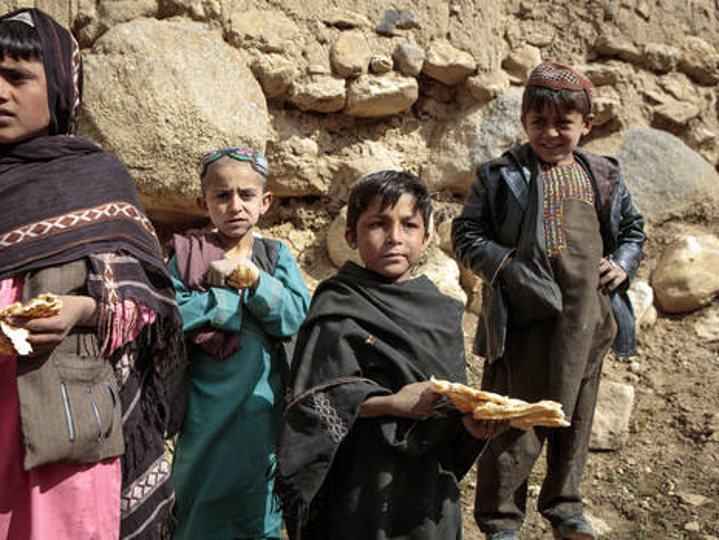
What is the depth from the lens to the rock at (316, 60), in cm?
442.2
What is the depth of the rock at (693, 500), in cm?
340.6
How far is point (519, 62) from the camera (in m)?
5.02
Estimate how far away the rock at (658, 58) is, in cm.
535.5
